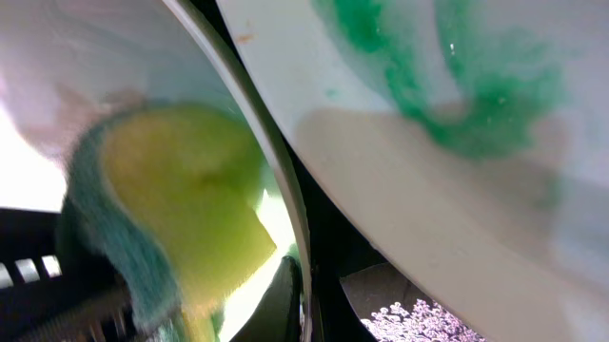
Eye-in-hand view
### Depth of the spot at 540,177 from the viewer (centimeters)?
6.0 cm

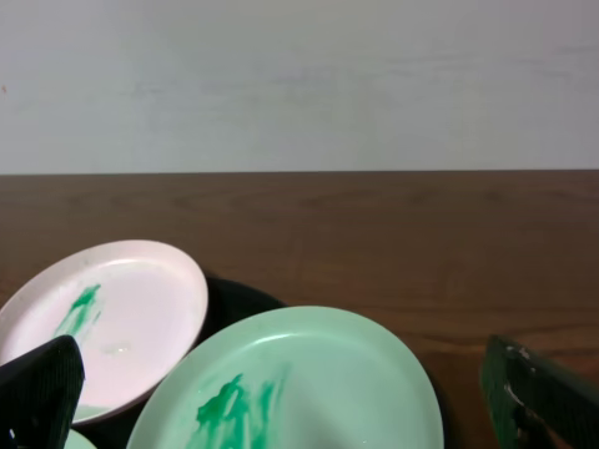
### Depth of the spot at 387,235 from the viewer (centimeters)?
45.0 cm

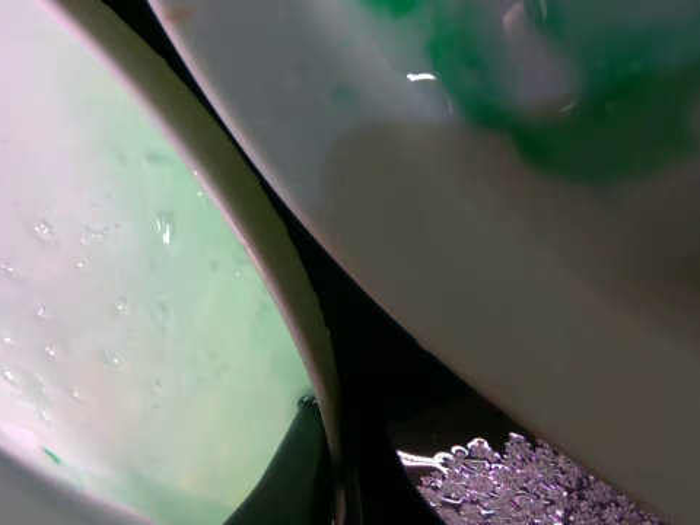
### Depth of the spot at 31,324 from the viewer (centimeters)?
11.8 cm

